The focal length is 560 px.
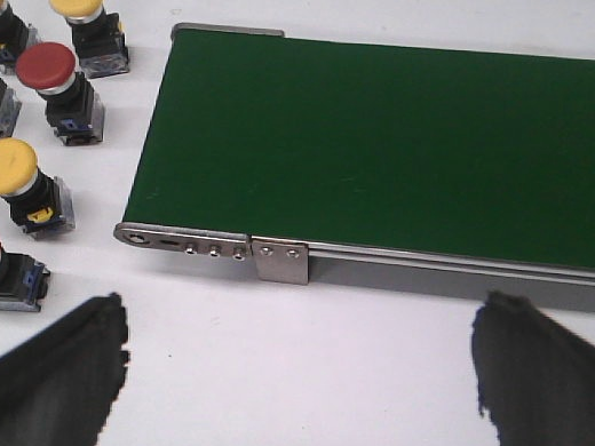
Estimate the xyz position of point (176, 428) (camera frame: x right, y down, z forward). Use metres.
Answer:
(-0.074, 0.125, 0.350)

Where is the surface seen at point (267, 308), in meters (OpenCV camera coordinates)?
(-0.020, 0.057, 0.380)

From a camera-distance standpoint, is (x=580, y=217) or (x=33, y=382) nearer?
(x=33, y=382)

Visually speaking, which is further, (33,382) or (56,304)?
(56,304)

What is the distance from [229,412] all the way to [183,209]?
12.9 centimetres

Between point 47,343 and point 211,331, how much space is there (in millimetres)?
286

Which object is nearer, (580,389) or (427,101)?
(580,389)

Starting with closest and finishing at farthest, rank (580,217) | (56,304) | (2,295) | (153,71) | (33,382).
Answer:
1. (33,382)
2. (580,217)
3. (2,295)
4. (56,304)
5. (153,71)

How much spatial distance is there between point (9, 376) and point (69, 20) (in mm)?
379

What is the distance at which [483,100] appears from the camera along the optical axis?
0.358 meters

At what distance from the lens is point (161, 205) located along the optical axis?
333 millimetres

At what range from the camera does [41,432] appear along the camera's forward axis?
87 mm

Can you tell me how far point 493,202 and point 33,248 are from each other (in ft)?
1.017

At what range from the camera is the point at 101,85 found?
45.5 centimetres

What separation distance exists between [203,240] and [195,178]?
0.040 meters

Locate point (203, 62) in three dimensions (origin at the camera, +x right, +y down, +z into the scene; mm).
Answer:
(-64, -108, 376)

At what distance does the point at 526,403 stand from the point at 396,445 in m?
0.262

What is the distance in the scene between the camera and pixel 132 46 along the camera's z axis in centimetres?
47.0

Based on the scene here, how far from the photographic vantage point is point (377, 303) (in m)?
0.379

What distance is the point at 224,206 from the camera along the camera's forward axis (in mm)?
332

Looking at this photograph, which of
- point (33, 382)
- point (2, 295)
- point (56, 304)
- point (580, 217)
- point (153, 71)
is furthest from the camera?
point (153, 71)

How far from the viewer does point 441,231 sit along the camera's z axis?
322 millimetres

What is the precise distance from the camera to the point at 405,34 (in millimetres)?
470
